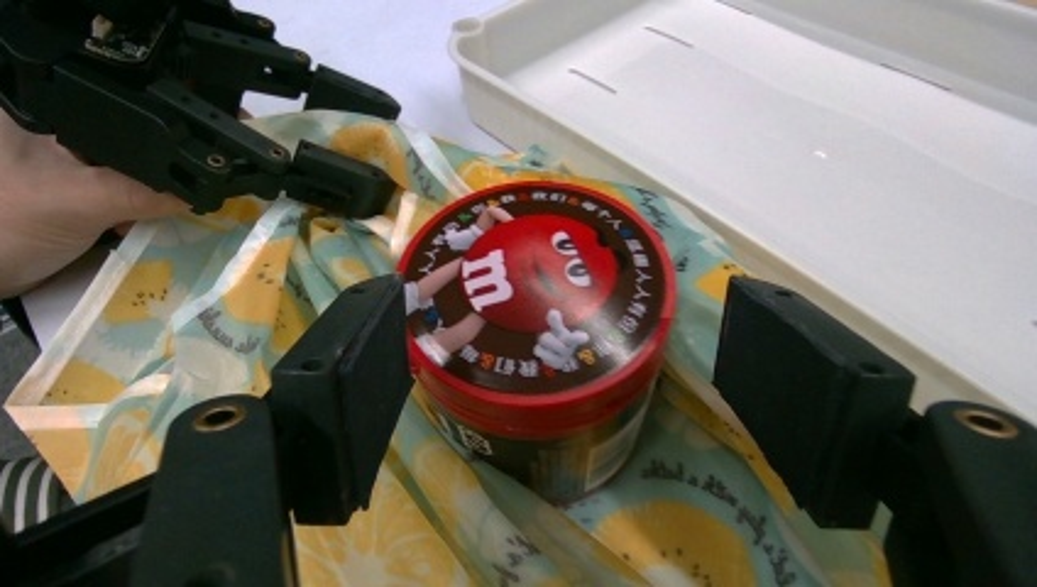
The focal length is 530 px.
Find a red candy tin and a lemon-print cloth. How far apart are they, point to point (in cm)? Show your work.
Red candy tin: pixel (539, 270), depth ≈ 11.8 cm
Lemon-print cloth: pixel (214, 287), depth ≈ 16.1 cm
Difference across the image ≈ 9.7 cm
Depth difference = 16.1 − 11.8 = 4.3 cm
Straight-line distance = √(difference across the image² + depth difference²) = √(9.7² + 4.3²) = 10.6 cm
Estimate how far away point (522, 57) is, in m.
0.290
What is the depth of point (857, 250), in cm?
20.7
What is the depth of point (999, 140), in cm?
23.8
